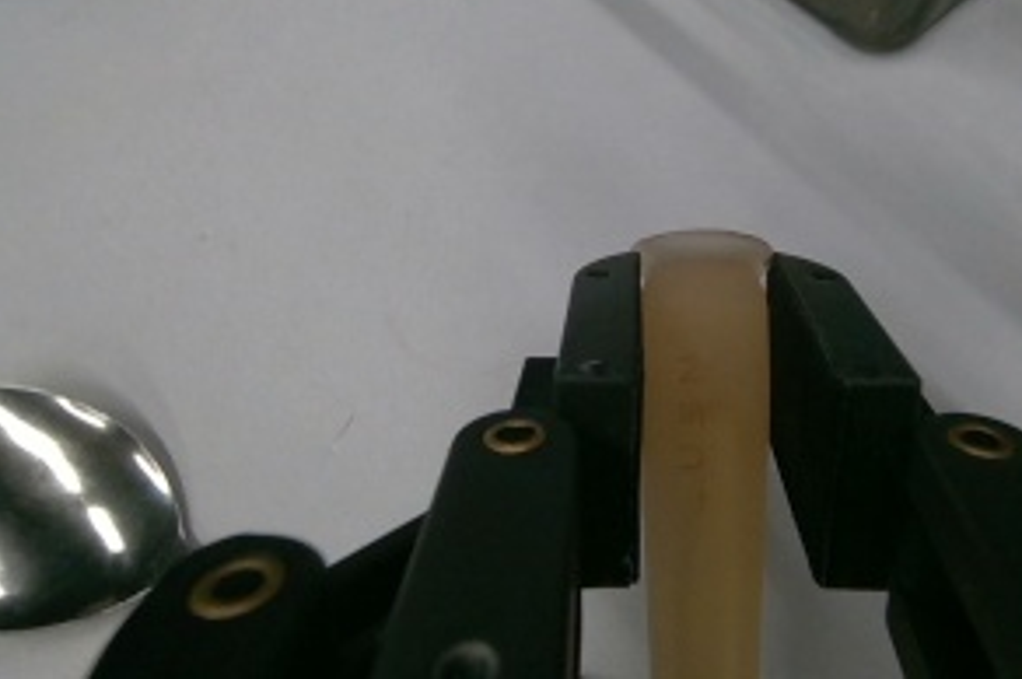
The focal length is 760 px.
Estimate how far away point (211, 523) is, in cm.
12.8
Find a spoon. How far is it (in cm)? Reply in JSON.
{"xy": [36, 533], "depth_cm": 11.9}
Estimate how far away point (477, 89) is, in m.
0.166
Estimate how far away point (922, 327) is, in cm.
13.4
